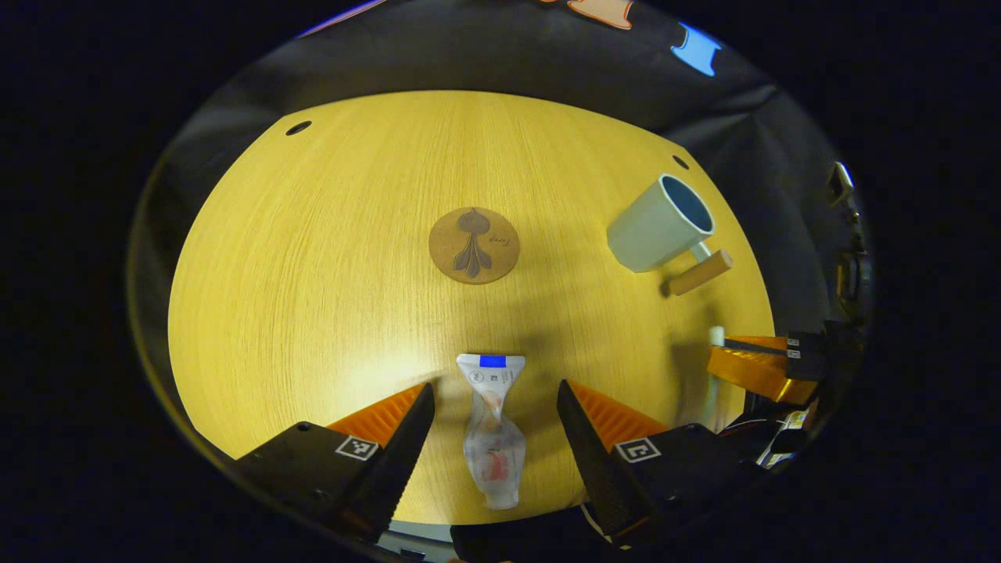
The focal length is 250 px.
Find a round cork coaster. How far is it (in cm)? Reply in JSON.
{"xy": [474, 245], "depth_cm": 22.2}
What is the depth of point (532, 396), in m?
0.184
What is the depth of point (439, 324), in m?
0.192
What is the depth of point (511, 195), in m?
0.258
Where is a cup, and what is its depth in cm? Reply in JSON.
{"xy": [661, 227], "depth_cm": 18.2}
